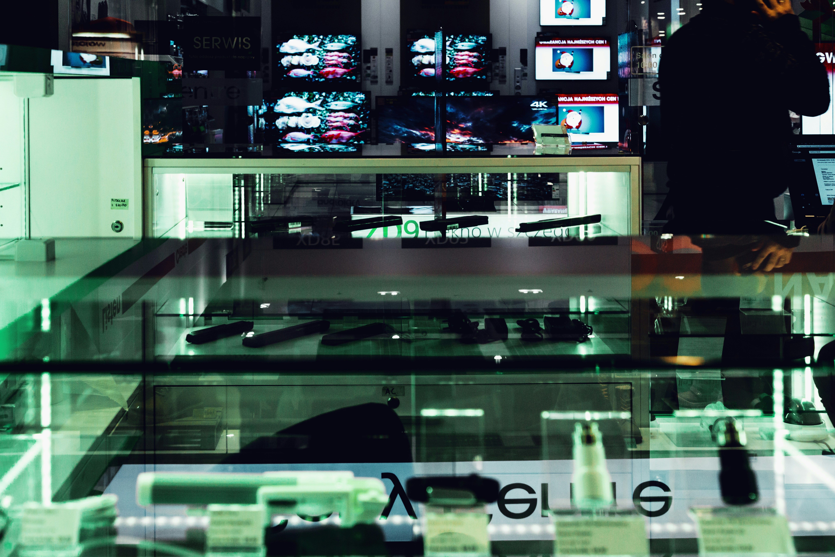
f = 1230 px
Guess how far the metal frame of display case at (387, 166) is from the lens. The camera is separated from the metal frame of display case at (387, 166) by 2.66 meters.
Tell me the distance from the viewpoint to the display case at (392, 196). In camera coordinates, the display case at (392, 196) has a depth of 2.78 meters.
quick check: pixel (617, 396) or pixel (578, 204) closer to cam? Pixel (617, 396) and pixel (578, 204) differ in depth, and the closer of them is pixel (617, 396).
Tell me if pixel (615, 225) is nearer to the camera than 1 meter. No
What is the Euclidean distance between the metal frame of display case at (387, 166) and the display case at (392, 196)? The real-world distance between the metal frame of display case at (387, 166) and the display case at (392, 196) is approximately 0.13 meters.
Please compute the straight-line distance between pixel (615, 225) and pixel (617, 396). The distance of pixel (615, 225) from pixel (617, 396) is about 1.28 meters.
